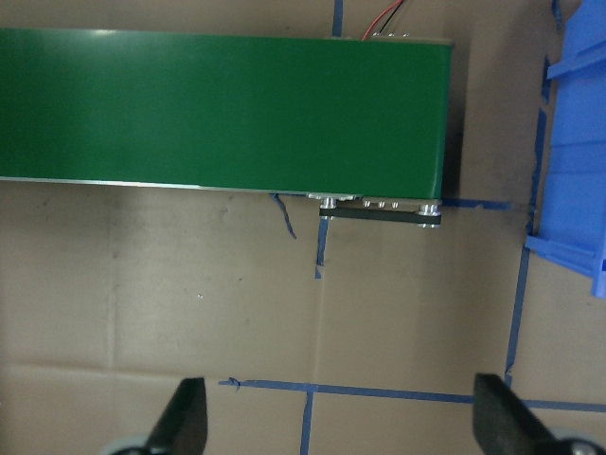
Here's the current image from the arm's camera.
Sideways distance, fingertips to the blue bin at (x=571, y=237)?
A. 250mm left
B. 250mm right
B

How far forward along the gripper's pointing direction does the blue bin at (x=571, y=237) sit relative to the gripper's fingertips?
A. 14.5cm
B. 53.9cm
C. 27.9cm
C

